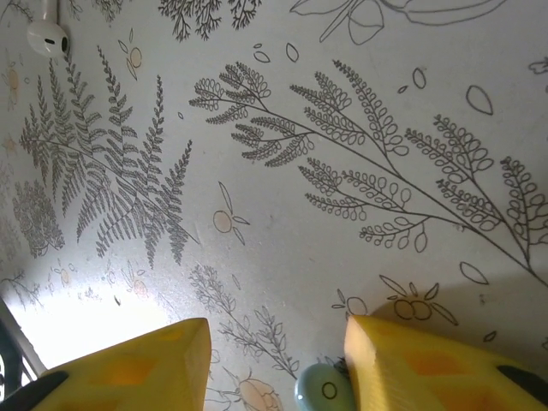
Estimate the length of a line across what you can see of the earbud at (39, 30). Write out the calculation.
Physical size ≈ 1.4 cm
Edge pixels: (27, 34), (58, 26)
Size in pixels = √((58 − 27)² + (34 − 26)²) = 32 px
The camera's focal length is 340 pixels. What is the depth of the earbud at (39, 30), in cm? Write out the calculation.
Depth = focal length × physical size / size in pixels = 340 × 1.4 / 32 = 14.9 cm
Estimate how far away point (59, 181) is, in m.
0.185
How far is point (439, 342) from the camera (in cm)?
7.3
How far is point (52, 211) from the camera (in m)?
0.196
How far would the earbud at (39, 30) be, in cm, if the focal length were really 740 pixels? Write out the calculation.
Depth = focal length × physical size / size in pixels = 740 × 1.4 / 32 = 32.4 cm
